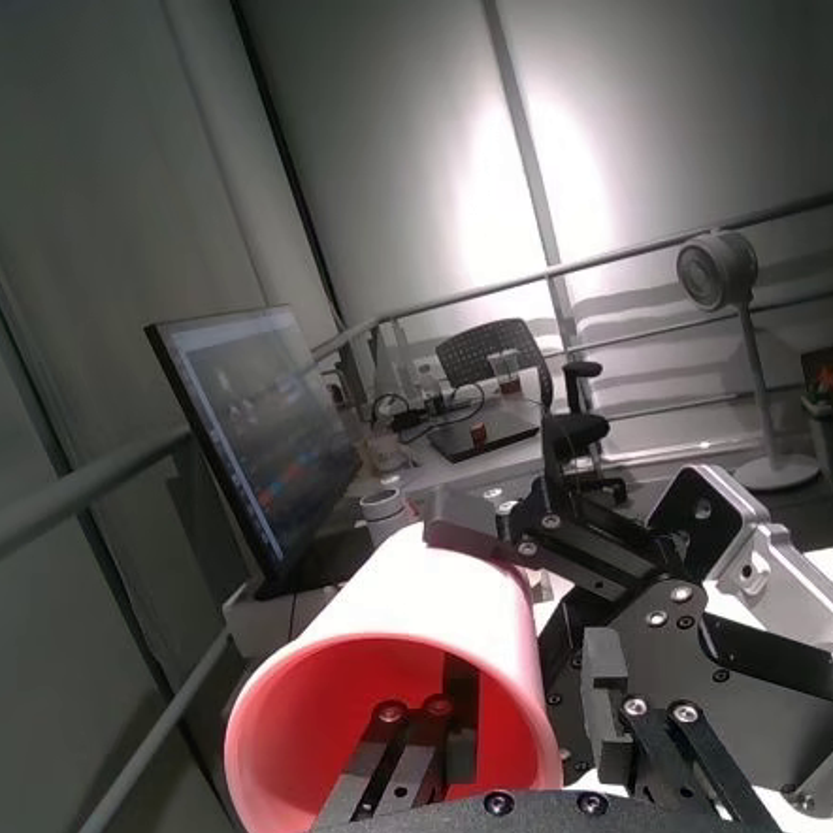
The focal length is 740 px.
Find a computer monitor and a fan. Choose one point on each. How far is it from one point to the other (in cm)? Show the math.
Computer monitor: at (242, 372), depth ≈ 112.2 cm
Fan: at (715, 264), depth ≈ 261.4 cm
Gap across the image ≈ 128.8 cm
Depth gap = 261.4 - 112.2 = 149.2 cm
Total distance = √(gap across the image² + depth gap²) = √(128.8² + 149.2²) = 197.1 cm
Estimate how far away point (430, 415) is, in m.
2.223
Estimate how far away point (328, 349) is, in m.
2.516
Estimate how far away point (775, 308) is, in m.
3.039
